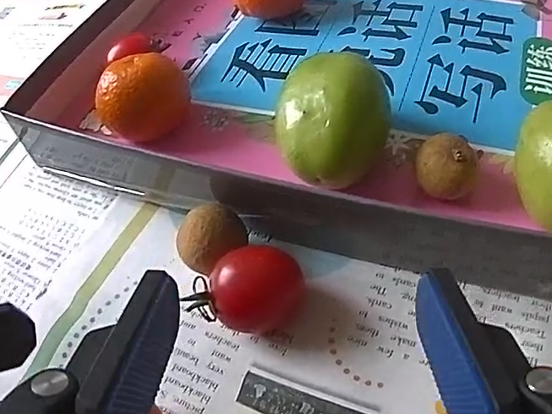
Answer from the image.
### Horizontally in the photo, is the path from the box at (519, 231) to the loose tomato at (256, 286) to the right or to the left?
Left

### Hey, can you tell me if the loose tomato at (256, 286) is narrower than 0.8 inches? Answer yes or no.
No

